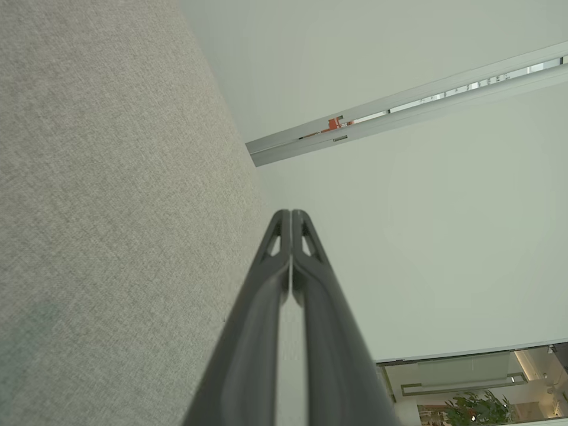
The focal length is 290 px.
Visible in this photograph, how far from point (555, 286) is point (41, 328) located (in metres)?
1.198

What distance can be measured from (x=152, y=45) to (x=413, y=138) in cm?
60.3

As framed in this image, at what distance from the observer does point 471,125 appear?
640mm

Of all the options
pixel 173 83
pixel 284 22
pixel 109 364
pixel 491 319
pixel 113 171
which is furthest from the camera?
pixel 491 319

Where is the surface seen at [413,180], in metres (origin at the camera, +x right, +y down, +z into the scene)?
(0.331, -0.082, 0.732)

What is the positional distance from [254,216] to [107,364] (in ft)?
0.750

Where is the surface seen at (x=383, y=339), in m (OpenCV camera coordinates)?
(0.374, 0.479, 1.099)

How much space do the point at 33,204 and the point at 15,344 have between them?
6.3 centimetres

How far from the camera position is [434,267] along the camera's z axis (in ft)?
2.872

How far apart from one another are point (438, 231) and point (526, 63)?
0.438 meters

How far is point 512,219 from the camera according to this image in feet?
2.475

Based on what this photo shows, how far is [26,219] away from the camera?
13.0 centimetres

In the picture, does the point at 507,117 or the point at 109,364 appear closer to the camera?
the point at 109,364

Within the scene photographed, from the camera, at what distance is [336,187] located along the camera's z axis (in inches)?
30.42

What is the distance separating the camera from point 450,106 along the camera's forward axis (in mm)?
620

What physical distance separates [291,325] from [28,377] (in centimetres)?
30.8

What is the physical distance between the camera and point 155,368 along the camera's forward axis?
18.1cm

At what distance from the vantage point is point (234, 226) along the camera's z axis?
306 mm

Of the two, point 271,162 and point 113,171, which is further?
point 271,162

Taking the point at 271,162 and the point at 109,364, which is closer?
the point at 109,364

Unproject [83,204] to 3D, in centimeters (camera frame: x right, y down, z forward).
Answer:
(-11.1, -0.5, 15.7)

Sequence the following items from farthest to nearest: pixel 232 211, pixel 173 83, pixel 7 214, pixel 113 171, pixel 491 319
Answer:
pixel 491 319 > pixel 232 211 > pixel 173 83 > pixel 113 171 > pixel 7 214

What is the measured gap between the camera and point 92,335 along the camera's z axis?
5.87 inches
